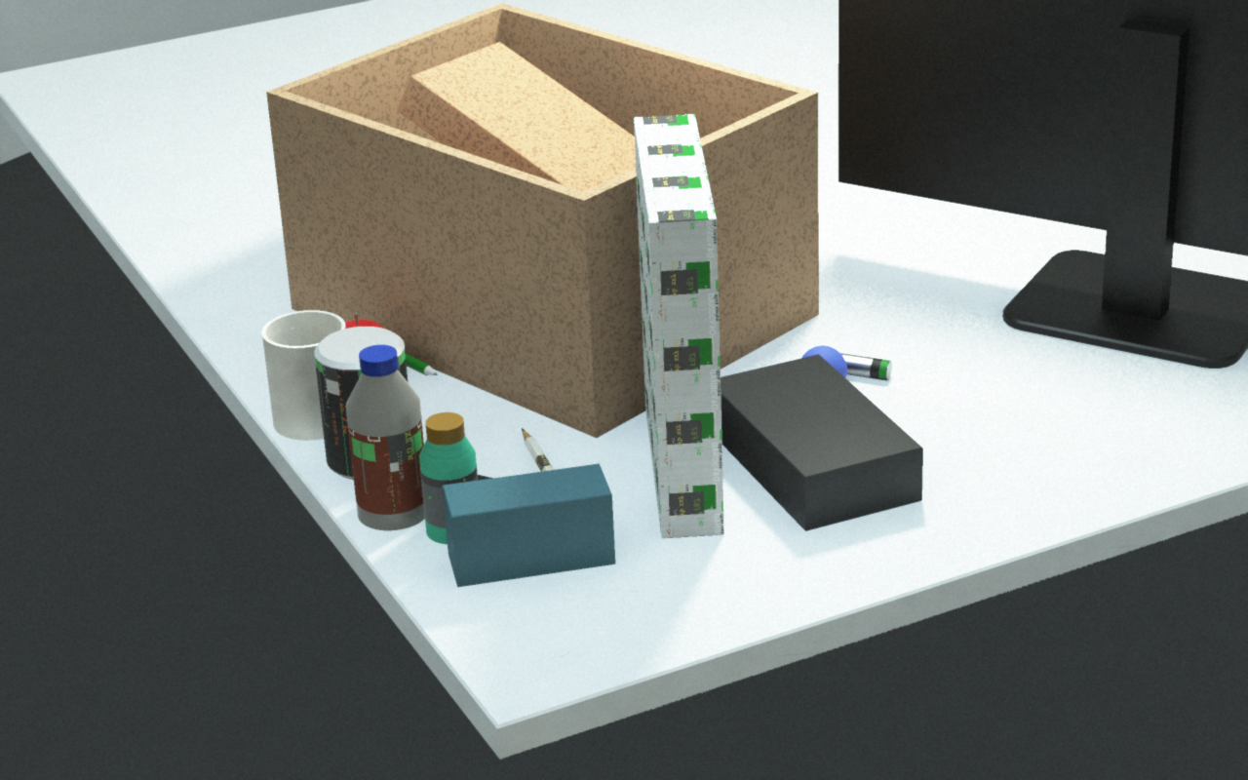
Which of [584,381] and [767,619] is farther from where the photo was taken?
[584,381]

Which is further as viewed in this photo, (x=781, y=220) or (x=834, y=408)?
(x=781, y=220)

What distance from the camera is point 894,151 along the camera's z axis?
227.7 cm

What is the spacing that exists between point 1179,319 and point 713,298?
0.573 m

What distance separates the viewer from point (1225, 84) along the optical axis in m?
2.083

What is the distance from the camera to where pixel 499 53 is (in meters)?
2.231

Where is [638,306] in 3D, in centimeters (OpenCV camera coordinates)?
(1.2, -7.0, 204.3)

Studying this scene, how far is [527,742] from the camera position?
1714 millimetres

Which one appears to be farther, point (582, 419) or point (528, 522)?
point (582, 419)

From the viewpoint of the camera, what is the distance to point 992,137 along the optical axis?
7.279 feet

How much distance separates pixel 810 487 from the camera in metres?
1.890

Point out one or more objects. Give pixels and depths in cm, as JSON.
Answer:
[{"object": "box", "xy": [518, 119], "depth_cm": 214.7}]

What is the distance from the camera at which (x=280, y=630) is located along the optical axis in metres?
3.036

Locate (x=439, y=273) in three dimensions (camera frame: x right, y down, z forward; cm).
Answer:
(-16.2, -10.2, 212.0)

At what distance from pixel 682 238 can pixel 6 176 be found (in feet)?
9.372

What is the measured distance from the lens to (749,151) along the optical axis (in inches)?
82.37

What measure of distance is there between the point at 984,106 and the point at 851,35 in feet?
0.466

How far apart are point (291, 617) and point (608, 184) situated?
4.085ft
